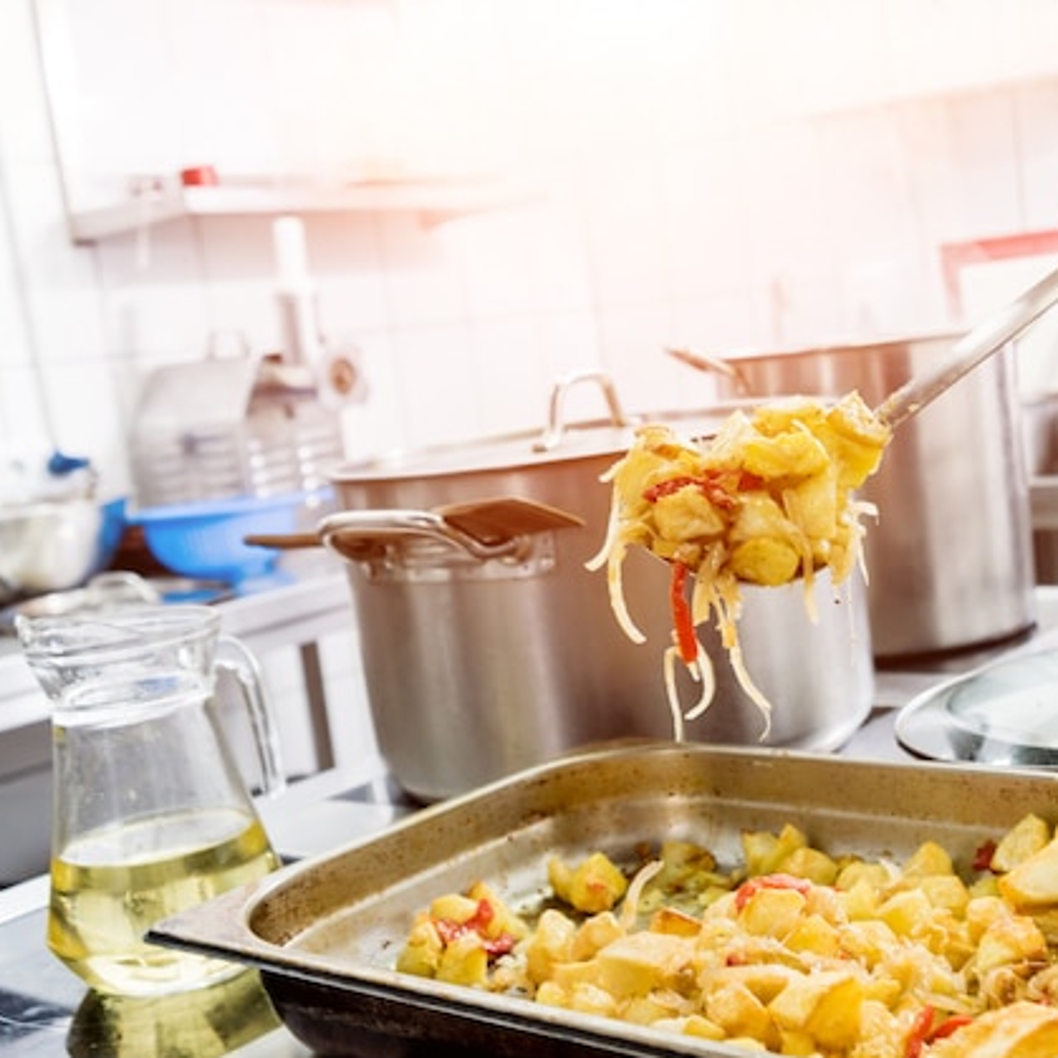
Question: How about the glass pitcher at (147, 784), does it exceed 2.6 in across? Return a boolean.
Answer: true

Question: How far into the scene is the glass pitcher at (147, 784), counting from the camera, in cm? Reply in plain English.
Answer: The glass pitcher at (147, 784) lies at roughly 128.5 cm from the camera.

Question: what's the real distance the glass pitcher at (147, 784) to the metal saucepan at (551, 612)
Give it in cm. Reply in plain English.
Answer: The segment joining the glass pitcher at (147, 784) and the metal saucepan at (551, 612) has a length of 27.1 cm.

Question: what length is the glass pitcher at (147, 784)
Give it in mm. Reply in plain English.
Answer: In real life, the glass pitcher at (147, 784) is about 208 mm long.

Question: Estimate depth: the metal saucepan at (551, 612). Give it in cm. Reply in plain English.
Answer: The estimated depth of the metal saucepan at (551, 612) from the camera is 143.4 cm.

